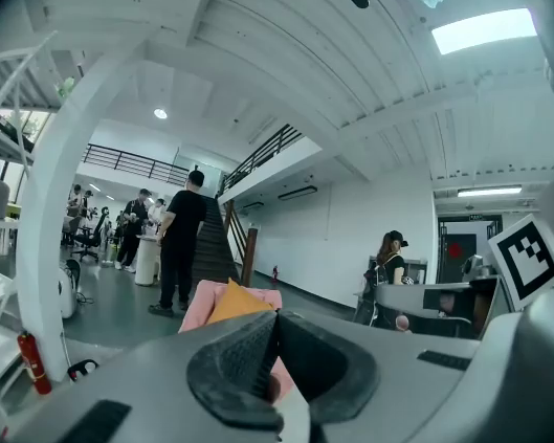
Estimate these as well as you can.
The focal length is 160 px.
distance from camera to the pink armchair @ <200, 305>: 90.0 cm
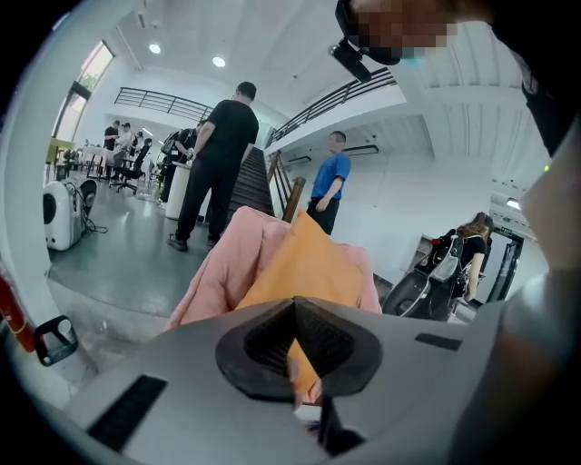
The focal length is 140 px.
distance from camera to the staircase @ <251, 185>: 338.6 cm
